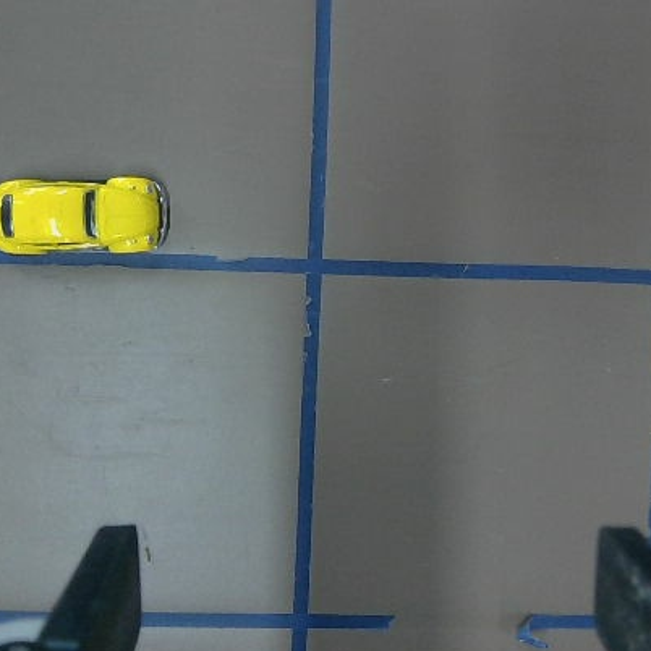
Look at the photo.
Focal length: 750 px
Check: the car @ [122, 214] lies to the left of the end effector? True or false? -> true
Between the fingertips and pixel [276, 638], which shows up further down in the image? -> pixel [276, 638]
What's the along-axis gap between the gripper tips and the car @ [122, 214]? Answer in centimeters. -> 30.6 cm
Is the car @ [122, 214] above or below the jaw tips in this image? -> above
